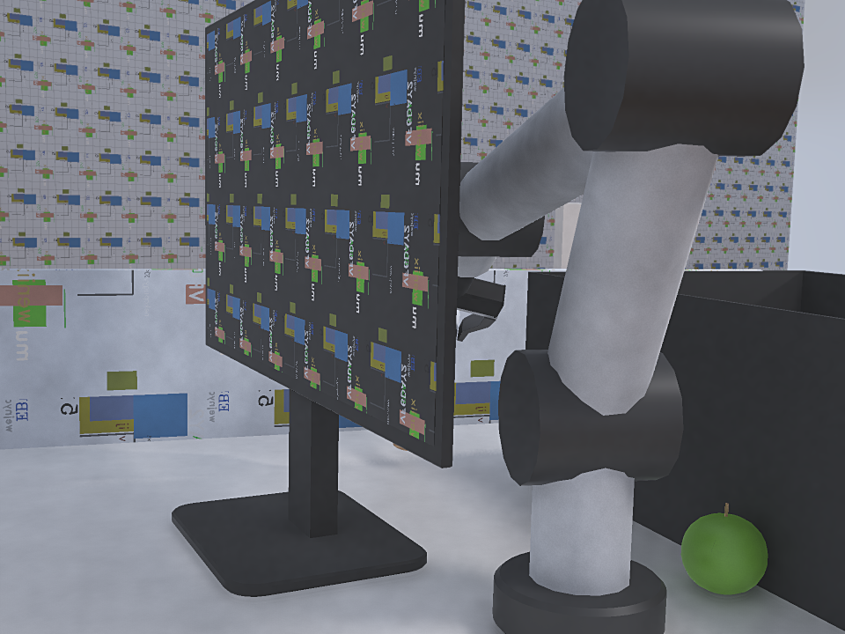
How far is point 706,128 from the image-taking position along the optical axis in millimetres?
531

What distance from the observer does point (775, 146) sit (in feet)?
19.196

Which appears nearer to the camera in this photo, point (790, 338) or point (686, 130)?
point (686, 130)

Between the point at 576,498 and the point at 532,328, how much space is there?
0.468 m

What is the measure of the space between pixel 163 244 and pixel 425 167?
327.2 centimetres

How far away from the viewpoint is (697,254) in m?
5.539

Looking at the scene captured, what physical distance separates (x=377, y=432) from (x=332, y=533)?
0.199 meters

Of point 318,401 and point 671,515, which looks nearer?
point 318,401

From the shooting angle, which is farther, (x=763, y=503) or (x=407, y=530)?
(x=407, y=530)

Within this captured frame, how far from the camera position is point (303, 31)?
79.0cm

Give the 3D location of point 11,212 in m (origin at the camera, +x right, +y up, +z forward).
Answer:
(-1.409, 0.357, 3.400)

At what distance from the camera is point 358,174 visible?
701 mm

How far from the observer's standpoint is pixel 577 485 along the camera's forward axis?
25.97 inches

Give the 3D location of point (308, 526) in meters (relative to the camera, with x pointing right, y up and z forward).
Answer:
(-0.097, -0.178, 0.844)

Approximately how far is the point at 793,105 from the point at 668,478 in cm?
44.3

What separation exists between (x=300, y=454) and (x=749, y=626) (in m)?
0.383

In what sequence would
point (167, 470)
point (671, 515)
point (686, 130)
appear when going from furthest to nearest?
point (167, 470) > point (671, 515) > point (686, 130)

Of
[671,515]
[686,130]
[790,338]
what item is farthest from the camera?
[671,515]

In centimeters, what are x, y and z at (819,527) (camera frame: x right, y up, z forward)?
(28.9, -15.3, 72.3)

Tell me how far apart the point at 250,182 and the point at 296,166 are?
0.125 meters

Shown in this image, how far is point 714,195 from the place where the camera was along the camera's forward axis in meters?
5.570

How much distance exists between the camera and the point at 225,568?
0.769 meters

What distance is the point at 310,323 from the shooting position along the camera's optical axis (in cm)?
79.7
